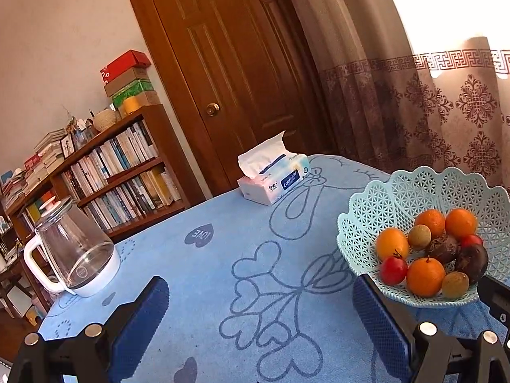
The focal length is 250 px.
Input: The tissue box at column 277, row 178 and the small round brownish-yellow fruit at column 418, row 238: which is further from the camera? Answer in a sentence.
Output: Of the tissue box at column 277, row 178 and the small round brownish-yellow fruit at column 418, row 238, the more remote from the camera is the tissue box.
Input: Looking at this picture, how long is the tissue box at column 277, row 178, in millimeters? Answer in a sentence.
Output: Tip to tip, the tissue box at column 277, row 178 measures about 152 millimeters.
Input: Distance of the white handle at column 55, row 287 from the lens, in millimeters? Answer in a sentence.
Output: The white handle at column 55, row 287 lies at roughly 389 millimeters from the camera.
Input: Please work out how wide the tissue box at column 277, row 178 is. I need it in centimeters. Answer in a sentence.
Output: The real width of the tissue box at column 277, row 178 is roughly 6.4 centimeters.
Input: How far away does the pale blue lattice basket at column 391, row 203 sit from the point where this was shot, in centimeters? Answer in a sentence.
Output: Along the camera's viewing axis, the pale blue lattice basket at column 391, row 203 is 29.7 centimeters out.
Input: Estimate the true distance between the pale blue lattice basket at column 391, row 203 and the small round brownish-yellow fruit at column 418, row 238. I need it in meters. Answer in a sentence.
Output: In the real scene, the pale blue lattice basket at column 391, row 203 and the small round brownish-yellow fruit at column 418, row 238 are separated by 0.086 meters, point to point.
